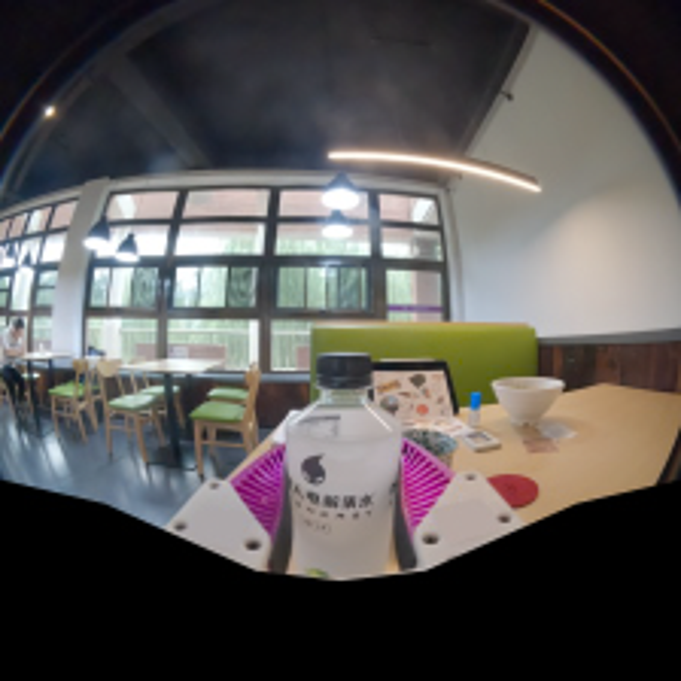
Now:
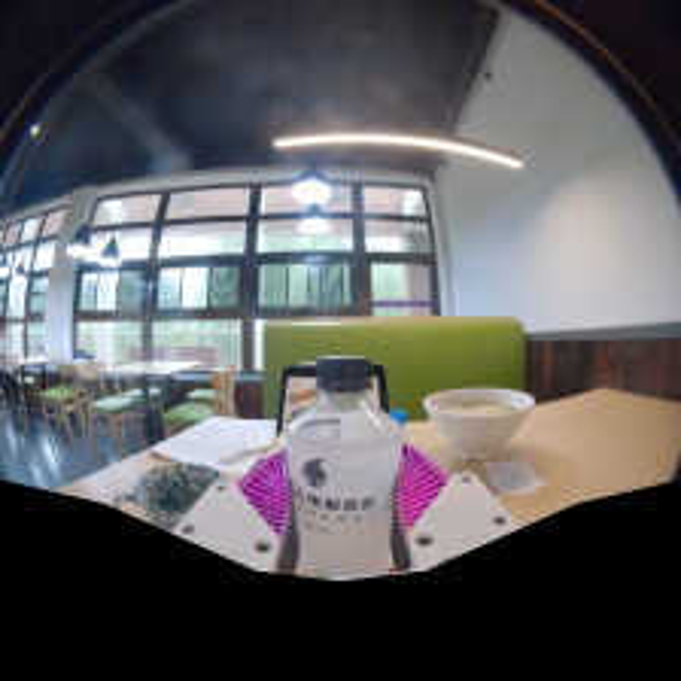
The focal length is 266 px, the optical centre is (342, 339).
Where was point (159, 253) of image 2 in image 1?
[176, 251]
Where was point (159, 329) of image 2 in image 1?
[174, 327]
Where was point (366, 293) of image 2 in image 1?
[381, 297]
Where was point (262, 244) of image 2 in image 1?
[281, 246]
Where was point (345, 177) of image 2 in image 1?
[361, 184]
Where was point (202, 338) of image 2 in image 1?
[219, 338]
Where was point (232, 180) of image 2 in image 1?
[251, 182]
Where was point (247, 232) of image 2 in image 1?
[266, 234]
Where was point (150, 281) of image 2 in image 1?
[166, 278]
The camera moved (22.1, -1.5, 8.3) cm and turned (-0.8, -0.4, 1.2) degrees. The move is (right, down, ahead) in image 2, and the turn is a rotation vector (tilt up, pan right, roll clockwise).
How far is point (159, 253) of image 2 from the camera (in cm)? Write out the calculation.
Same point in image 1: (176, 251)
Lens distortion: too large to triangulate
Estimated depth ~ 260.8 cm
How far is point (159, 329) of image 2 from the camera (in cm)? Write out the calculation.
Same point in image 1: (174, 327)
Lens distortion: too large to triangulate
Estimated depth ~ 261.2 cm
